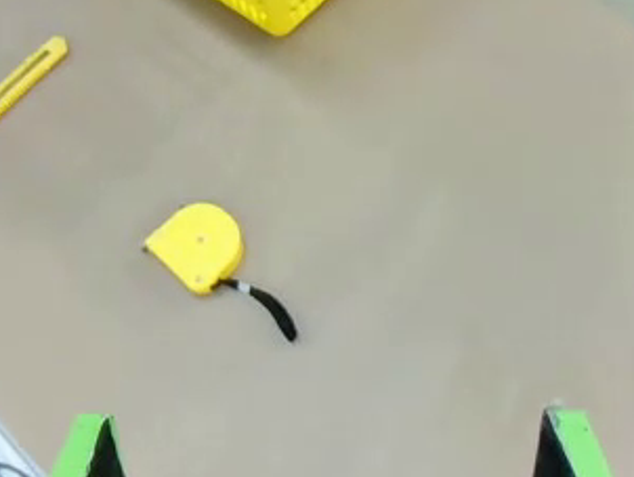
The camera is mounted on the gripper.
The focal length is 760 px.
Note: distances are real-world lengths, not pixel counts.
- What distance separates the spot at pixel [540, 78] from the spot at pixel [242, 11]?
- That's roughly 25.5 cm.
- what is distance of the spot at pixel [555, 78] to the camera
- The depth is 60.1 cm.
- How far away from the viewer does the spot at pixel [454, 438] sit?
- Roughly 49.8 cm from the viewpoint.
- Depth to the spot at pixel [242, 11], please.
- The depth is 61.7 cm.
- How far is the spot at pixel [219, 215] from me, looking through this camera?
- Its depth is about 54.4 cm.
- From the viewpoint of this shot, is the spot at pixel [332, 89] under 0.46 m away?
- no
